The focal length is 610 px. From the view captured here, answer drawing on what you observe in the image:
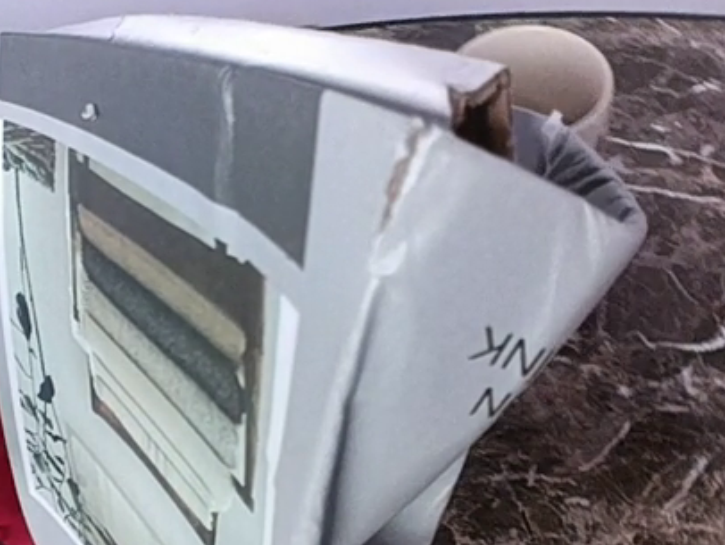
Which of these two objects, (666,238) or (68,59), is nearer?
(68,59)

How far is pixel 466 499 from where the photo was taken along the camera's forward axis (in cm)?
34.1

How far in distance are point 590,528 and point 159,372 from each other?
295 millimetres

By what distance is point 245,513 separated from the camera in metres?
0.090

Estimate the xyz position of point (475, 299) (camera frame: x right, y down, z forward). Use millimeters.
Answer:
(12, 3, 62)

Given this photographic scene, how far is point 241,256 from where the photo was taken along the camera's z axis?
7.9cm

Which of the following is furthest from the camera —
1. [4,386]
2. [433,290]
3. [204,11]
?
[204,11]

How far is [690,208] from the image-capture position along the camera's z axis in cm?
39.7

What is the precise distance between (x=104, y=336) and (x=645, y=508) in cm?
31.3

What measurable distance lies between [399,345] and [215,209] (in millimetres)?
34

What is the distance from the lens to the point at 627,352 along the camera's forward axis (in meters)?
0.360

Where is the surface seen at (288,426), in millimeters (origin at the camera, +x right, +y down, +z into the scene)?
(-9, 20, 76)

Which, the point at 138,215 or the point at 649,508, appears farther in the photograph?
the point at 649,508

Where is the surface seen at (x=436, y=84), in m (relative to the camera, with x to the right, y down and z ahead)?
(0.008, -0.020, 0.063)

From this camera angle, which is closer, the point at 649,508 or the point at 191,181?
the point at 191,181

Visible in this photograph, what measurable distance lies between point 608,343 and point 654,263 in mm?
69

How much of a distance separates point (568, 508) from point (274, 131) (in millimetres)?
321

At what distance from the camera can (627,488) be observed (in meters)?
0.318

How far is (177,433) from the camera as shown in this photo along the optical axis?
0.105 metres

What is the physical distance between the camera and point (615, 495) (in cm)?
31.8

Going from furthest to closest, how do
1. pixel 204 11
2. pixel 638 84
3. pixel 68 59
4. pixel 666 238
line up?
pixel 204 11 > pixel 638 84 > pixel 666 238 > pixel 68 59

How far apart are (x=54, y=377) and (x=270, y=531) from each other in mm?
97

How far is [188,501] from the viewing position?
0.350ft
